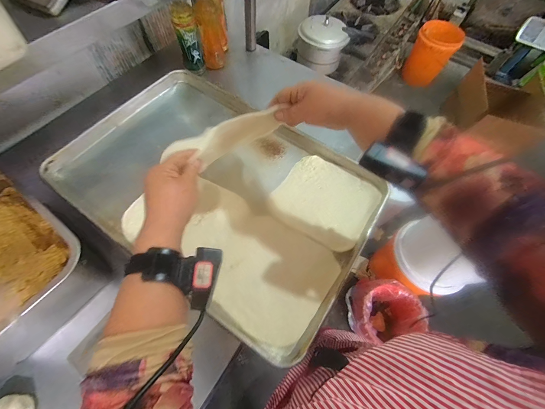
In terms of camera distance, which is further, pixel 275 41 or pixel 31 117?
pixel 275 41

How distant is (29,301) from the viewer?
364mm

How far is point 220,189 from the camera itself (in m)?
0.505

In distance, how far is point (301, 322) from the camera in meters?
0.400

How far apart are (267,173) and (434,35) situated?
2163 millimetres

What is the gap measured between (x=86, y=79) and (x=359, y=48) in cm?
146.7

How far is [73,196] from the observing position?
463mm

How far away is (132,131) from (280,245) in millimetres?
433

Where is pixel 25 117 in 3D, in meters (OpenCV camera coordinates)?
(-0.677, -0.238, 0.679)

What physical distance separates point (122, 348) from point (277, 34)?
1673 millimetres

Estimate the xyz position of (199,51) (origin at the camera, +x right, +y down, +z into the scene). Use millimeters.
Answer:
(-228, -474, 768)

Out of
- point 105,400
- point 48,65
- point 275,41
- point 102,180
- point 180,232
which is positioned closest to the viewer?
point 105,400

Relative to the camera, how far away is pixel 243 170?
1.744ft

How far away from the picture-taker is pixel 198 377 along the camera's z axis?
3.204ft

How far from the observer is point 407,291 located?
1.060 metres

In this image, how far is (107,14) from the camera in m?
0.731

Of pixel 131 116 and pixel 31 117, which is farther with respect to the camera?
pixel 31 117

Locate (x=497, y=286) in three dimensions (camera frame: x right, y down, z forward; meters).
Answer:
(0.226, 0.082, 0.248)

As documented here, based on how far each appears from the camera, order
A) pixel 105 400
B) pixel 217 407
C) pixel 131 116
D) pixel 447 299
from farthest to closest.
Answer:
1. pixel 447 299
2. pixel 217 407
3. pixel 131 116
4. pixel 105 400

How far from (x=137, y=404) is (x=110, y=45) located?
37.64 inches

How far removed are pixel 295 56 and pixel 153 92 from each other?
117.8 cm

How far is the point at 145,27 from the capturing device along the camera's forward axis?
819 mm

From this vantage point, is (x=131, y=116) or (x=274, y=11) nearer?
(x=131, y=116)
